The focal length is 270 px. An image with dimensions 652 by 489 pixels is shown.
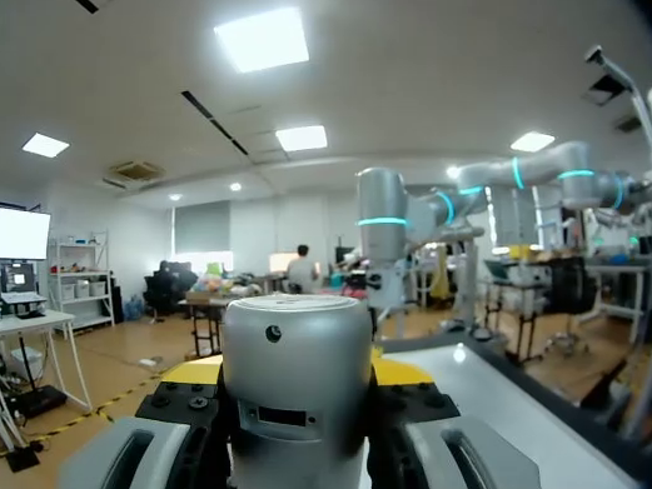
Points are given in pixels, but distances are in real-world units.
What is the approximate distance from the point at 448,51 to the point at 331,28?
103.0cm

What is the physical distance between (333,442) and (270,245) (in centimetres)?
510.8

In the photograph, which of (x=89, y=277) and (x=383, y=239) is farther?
(x=89, y=277)

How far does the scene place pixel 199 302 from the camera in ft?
6.59

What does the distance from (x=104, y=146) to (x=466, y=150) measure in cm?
533.1

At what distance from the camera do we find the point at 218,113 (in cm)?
241.0

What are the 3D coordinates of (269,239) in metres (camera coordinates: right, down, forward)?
(-1.090, -0.097, 5.074)

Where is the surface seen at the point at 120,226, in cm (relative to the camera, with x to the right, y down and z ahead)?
(-402.9, -35.6, 409.1)

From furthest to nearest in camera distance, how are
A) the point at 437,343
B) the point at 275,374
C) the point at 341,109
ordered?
the point at 341,109 > the point at 437,343 > the point at 275,374

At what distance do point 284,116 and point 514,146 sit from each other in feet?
12.50

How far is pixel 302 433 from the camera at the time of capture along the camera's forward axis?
0.07 m

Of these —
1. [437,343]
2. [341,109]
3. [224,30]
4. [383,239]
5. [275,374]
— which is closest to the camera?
[275,374]

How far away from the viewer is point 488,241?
459.7cm

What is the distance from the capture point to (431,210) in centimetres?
62.4

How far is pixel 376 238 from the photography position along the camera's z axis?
517 millimetres

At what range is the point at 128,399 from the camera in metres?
1.37

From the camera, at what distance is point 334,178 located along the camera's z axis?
471.2 cm

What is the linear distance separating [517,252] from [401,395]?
5.26 metres

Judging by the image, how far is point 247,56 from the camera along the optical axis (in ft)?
5.17

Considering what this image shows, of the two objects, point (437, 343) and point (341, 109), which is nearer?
point (437, 343)

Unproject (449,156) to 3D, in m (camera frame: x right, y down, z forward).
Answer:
(2.070, -1.432, 3.885)

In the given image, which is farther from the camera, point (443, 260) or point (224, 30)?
point (443, 260)

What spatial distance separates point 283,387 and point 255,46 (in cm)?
210.4
